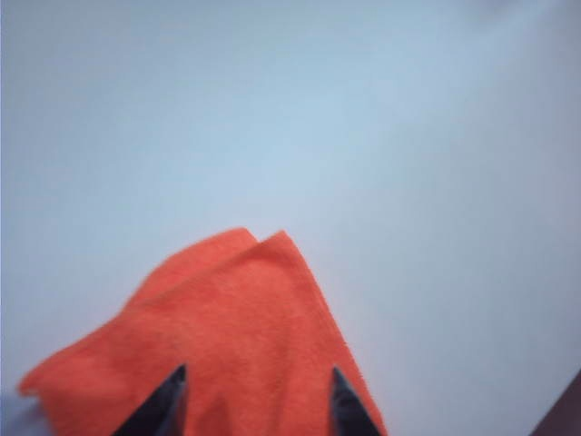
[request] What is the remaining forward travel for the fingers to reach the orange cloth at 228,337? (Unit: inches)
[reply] 3.3
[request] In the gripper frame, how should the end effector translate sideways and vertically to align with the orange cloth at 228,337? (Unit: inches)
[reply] 1.0 to the left and 2.7 down
